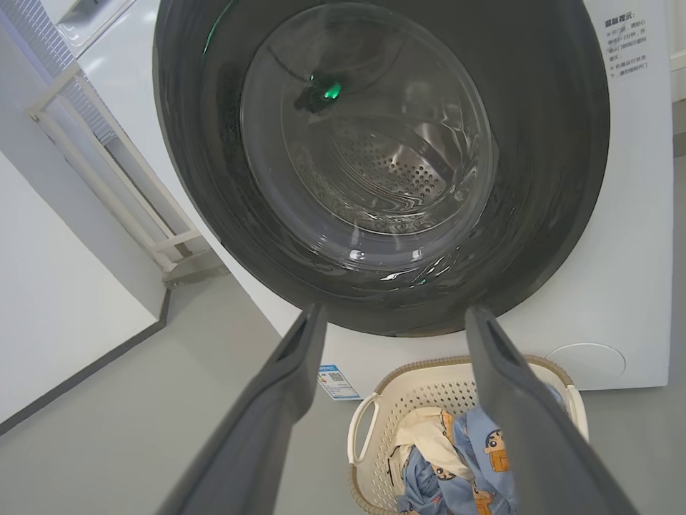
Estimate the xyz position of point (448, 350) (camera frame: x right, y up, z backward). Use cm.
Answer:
(15.8, -14.1, -51.4)

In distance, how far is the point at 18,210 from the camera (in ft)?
4.343

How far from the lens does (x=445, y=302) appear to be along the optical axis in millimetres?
419

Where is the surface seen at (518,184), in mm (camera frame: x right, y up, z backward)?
(165, 68, -315)

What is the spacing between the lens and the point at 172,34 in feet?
1.162

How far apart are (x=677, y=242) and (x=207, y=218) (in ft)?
2.819

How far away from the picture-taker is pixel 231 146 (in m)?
0.432

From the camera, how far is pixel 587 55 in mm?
225

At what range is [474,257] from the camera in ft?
1.248

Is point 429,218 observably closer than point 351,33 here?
No

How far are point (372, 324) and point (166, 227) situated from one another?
1596 millimetres

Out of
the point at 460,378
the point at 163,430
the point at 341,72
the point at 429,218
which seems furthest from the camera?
the point at 163,430

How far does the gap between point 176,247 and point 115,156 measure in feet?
1.598

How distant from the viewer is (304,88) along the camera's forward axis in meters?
0.390

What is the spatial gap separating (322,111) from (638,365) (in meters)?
0.516

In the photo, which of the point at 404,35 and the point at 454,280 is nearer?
the point at 404,35

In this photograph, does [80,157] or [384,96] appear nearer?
[384,96]

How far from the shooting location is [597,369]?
0.443m

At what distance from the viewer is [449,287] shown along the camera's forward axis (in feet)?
1.339

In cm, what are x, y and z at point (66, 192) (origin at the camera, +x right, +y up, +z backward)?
(-109.3, 25.6, -148.5)

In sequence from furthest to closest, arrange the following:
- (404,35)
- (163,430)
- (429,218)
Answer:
(163,430) > (429,218) > (404,35)

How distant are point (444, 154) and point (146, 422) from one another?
1084 millimetres

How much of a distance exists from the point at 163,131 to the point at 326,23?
0.228m
